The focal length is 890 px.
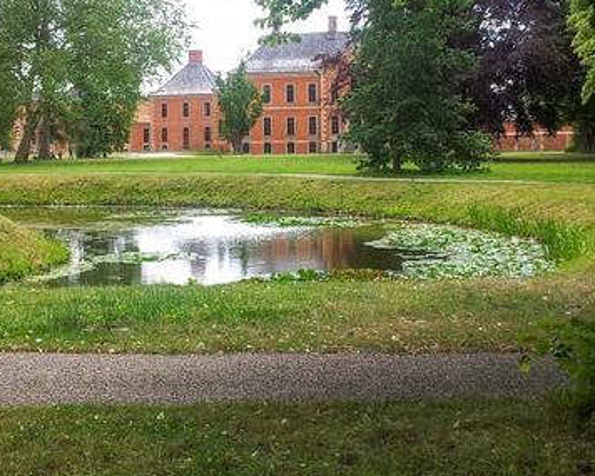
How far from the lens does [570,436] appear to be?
5.58 m

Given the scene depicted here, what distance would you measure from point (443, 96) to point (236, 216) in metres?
10.9

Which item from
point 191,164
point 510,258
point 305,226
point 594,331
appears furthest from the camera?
point 191,164

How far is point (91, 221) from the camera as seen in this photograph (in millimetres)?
28148

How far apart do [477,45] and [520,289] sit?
32195 millimetres

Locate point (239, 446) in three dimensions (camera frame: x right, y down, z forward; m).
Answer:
(-0.34, 1.21, 5.35)

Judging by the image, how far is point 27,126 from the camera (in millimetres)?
50880

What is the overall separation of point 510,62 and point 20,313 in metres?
34.0

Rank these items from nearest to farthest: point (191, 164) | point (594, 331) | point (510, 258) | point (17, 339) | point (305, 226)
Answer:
point (594, 331) < point (17, 339) < point (510, 258) < point (305, 226) < point (191, 164)

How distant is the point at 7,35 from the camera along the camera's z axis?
45.7 meters

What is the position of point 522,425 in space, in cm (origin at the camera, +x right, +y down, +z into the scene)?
(138, 114, 577)

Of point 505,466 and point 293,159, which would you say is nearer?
point 505,466

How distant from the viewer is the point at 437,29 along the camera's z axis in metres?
35.7

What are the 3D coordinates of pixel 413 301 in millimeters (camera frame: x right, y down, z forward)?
(1336, 720, 10577)

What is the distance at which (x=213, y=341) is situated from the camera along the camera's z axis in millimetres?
8200

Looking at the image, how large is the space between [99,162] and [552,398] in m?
46.7

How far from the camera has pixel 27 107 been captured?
48.4 m

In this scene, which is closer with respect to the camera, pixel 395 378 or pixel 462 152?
pixel 395 378

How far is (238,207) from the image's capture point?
34.0m

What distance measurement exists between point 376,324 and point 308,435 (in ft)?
11.9

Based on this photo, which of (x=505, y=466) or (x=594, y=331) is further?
(x=594, y=331)

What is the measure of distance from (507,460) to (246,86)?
67.2m

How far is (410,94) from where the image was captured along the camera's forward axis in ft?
116
